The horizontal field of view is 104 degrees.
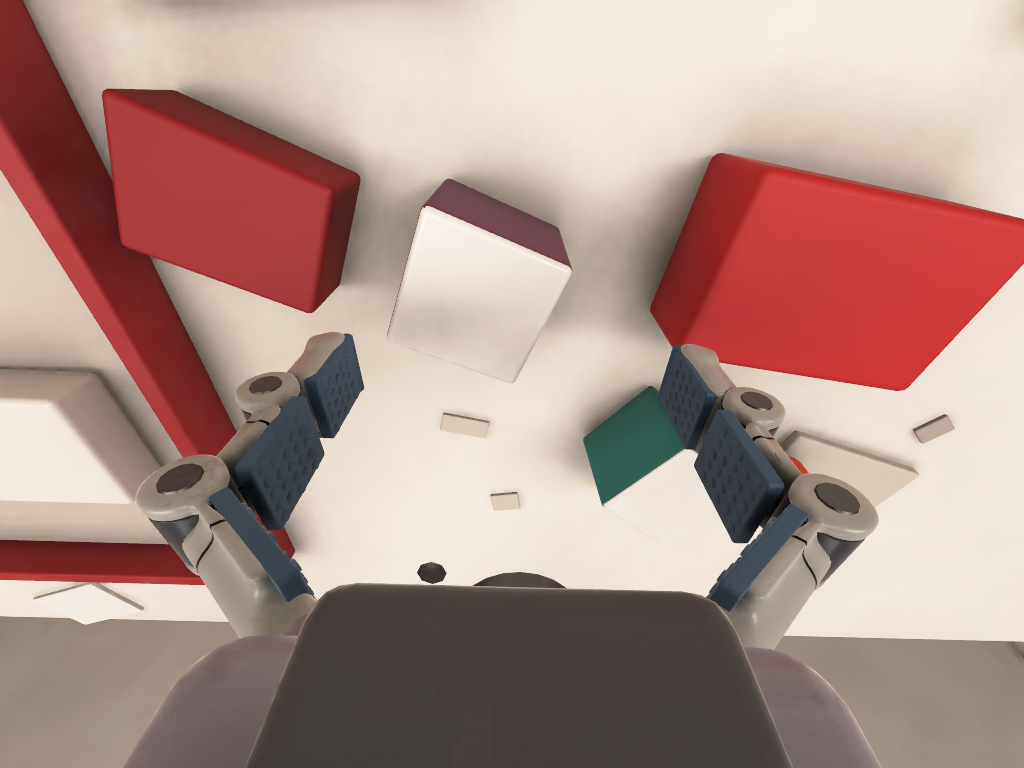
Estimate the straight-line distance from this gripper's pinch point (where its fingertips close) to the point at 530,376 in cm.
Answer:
11.2

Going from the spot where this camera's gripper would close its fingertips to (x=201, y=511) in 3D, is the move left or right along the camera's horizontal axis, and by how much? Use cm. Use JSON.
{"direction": "left", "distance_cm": 5.9}

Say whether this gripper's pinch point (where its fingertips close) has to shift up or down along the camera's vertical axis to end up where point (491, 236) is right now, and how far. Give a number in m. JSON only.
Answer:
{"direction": "up", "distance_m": 0.047}

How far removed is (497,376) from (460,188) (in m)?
0.085

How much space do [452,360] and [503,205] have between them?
0.076 meters

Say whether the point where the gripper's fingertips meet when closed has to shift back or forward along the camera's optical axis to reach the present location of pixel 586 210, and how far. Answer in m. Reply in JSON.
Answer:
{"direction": "forward", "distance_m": 0.054}

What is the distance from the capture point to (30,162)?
15.5cm

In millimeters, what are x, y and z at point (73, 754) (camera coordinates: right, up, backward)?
(-1515, -1280, -1379)

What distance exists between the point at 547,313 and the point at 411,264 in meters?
0.056

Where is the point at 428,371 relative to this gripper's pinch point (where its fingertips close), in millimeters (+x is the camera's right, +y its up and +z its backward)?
(-52, 1, -110)

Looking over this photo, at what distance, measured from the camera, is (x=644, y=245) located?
0.204 meters

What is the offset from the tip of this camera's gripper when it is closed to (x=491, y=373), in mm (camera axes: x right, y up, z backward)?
(-9, -2, -38)

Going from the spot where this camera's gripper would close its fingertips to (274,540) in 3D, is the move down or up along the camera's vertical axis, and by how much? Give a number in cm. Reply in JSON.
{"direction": "down", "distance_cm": 3.5}

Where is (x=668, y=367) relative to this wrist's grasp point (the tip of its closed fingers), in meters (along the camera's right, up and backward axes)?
(0.053, -0.001, 0.004)

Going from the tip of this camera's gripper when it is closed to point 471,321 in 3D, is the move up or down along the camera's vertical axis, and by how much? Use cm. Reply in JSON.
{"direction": "up", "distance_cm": 1.9}

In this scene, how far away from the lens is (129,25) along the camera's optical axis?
0.512ft

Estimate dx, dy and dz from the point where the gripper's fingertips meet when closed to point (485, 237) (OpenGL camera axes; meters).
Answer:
(-0.010, 0.046, -0.004)

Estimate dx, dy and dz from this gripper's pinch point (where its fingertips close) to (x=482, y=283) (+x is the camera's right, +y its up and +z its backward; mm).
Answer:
(-12, 32, -14)

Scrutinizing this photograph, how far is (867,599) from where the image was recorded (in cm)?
41.0

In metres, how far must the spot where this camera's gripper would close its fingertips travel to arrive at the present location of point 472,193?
0.089
